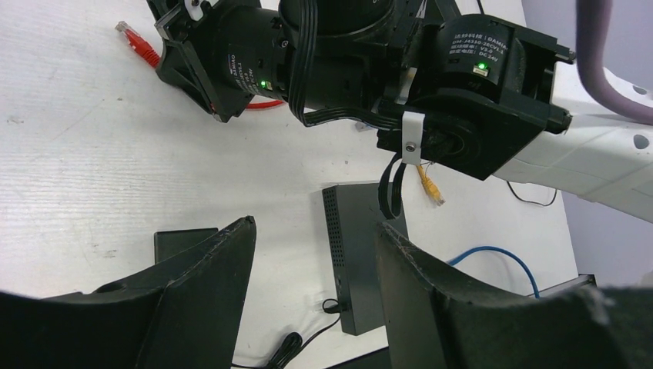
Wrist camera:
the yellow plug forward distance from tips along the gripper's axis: 213 mm.
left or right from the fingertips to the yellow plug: Right.
